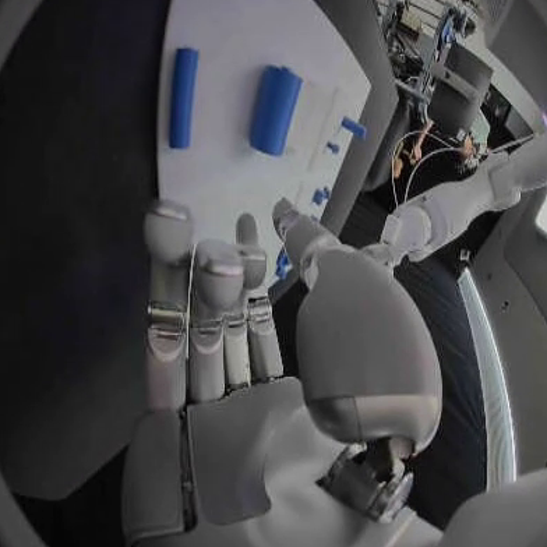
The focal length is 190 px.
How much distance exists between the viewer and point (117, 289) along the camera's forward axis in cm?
12.9

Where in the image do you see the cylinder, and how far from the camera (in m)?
(276, 109), 0.127 m

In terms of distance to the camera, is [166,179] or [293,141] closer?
[166,179]

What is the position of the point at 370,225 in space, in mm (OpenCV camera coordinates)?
(1100, -439, 1932)

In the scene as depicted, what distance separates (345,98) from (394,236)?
23.1 centimetres

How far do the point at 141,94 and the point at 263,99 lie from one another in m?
0.091

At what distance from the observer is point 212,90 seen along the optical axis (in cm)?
10.5

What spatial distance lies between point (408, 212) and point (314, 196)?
20.5 centimetres

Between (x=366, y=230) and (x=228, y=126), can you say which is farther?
(x=366, y=230)

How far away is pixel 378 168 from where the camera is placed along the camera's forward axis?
1256mm

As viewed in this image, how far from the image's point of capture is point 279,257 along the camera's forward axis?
1.193 ft

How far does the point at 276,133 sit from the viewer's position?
139 millimetres

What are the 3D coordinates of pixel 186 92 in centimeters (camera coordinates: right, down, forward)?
(-5.0, -8.1, 8.0)

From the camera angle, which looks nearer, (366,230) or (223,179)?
(223,179)

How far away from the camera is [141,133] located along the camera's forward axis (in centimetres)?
8.9

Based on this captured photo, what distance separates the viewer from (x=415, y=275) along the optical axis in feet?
5.535

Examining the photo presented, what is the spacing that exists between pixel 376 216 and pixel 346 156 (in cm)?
213.3

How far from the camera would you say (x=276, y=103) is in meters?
0.125
